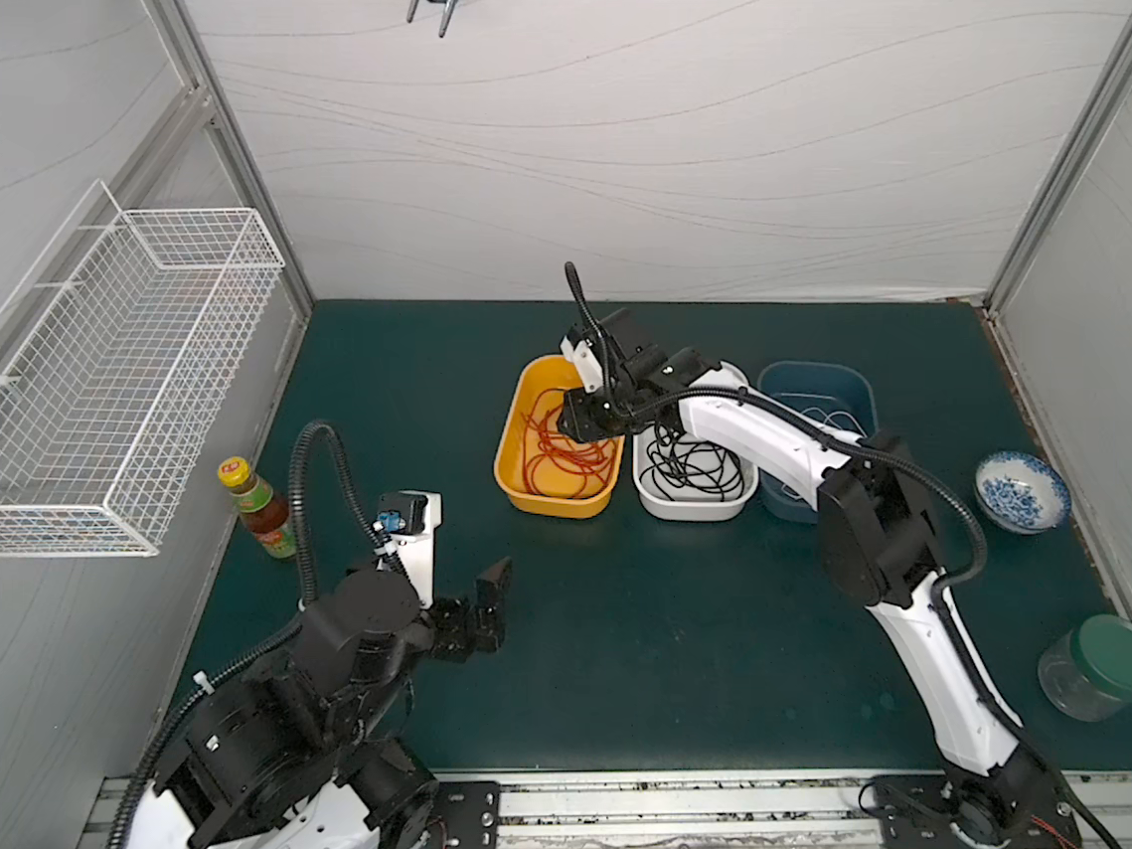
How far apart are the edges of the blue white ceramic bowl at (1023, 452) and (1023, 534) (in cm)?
10.9
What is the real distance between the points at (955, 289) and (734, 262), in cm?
39.8
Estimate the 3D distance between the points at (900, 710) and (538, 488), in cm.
51.7
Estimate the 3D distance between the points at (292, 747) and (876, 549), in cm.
44.6
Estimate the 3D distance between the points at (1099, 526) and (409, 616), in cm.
98.0
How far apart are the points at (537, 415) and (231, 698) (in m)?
0.635
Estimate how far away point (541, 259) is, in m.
1.193
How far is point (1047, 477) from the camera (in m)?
0.973
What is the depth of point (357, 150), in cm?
104.0
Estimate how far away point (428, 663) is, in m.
0.580
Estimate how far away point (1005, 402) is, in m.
1.118
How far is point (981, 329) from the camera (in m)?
1.216
